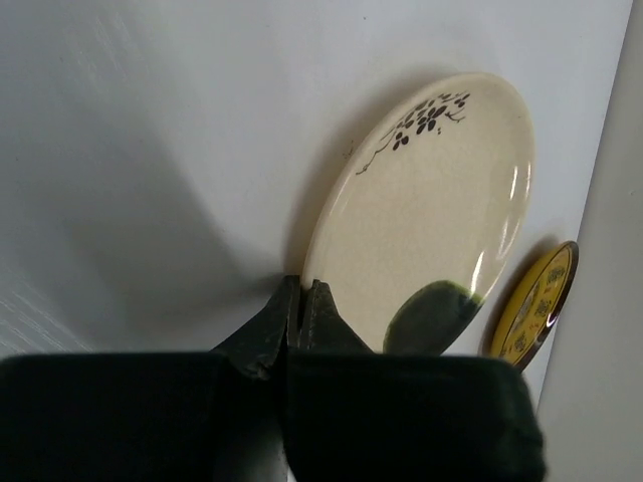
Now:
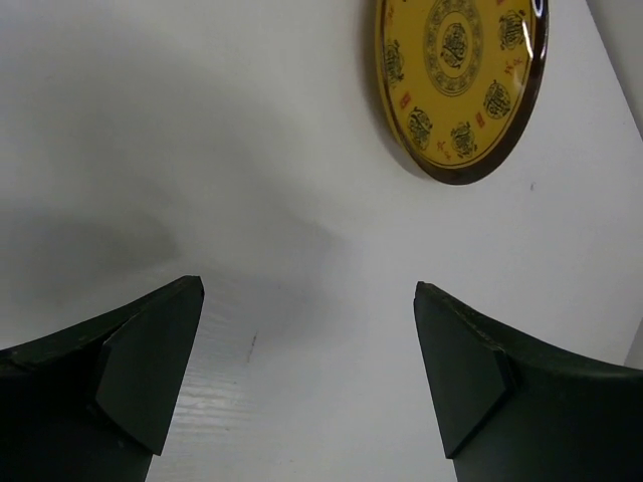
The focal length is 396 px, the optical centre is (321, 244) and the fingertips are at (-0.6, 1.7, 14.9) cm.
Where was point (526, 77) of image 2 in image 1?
[539, 334]
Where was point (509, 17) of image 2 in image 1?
[544, 301]
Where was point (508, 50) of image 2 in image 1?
[536, 317]
